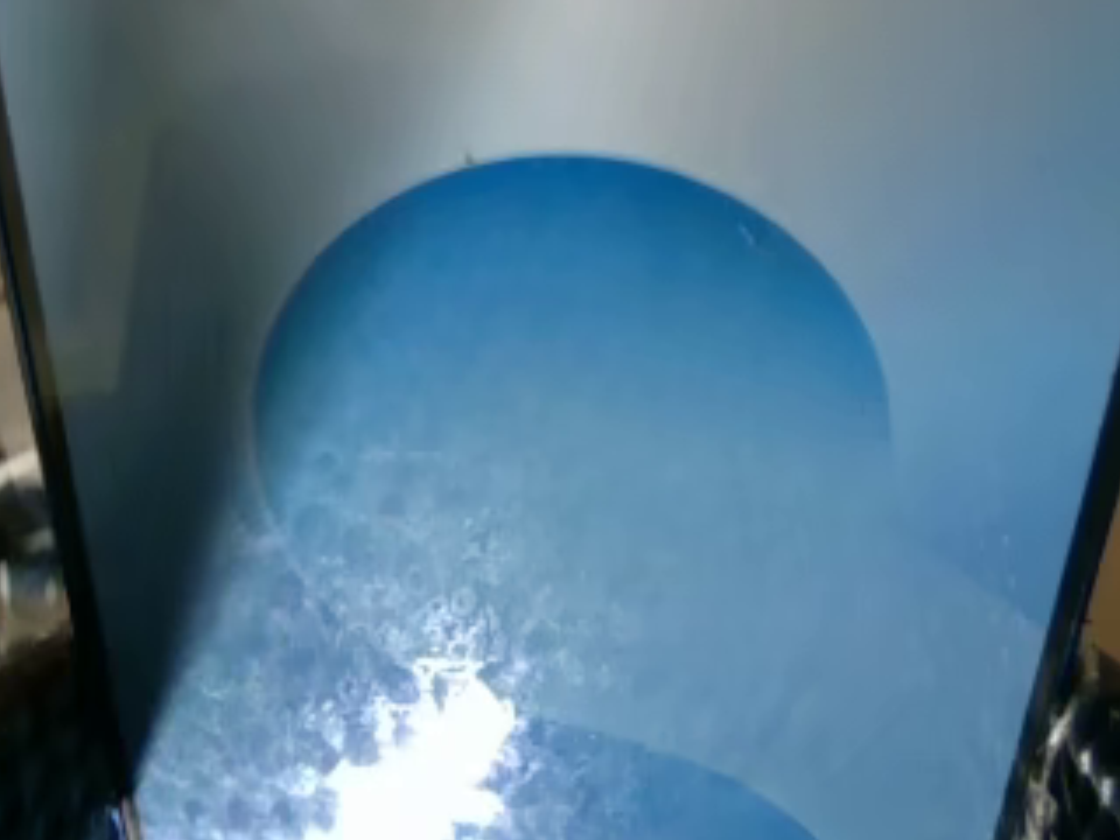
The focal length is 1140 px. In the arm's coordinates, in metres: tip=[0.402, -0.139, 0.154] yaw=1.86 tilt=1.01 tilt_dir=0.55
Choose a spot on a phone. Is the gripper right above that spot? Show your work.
Phone: pixel (603, 36)
Spot straight below the gripper: (564, 701)
Gap right in the picture ≈ 0.019 m
Gap up in the picture ≈ 0.036 m
Picture right, in the arm's axes = (cos(yaw), sin(yaw)) = (cos(1.86), sin(1.86)) = (-0.285, 0.958)
Picture up, in the arm's axes = (-sin(yaw), cos(yaw)) = (-0.958, -0.285)
Move = gap right * picture right + gap up * picture up = 0.019 * (-0.285, 0.958) + 0.036 * (-0.958, -0.285) = (-0.040, 0.008) m
New position = tip + move = (0.402, -0.139) + (-0.040, 0.008) = (0.362, -0.131) m
Length of the move = sqrt((-0.040)^2 + 0.008^2) = 0.041 m
Lined up (within 0.02 m)? 0.041 >= 0.02, so no
